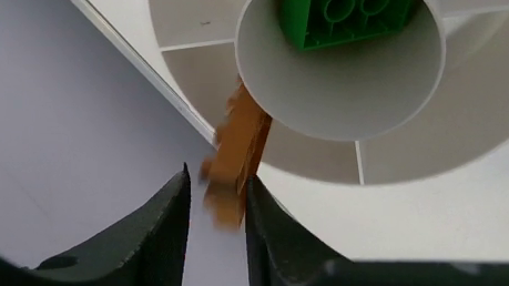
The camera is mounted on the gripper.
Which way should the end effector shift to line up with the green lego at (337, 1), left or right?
That's right.
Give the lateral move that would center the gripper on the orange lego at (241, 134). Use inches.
0.3 inches right, roughly.
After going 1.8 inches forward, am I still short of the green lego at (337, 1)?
yes
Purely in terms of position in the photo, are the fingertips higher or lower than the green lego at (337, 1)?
In the photo, the fingertips appear lower than the green lego at (337, 1).
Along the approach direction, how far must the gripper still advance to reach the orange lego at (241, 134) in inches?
I'd say 0.6 inches.
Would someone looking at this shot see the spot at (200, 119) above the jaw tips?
Yes.
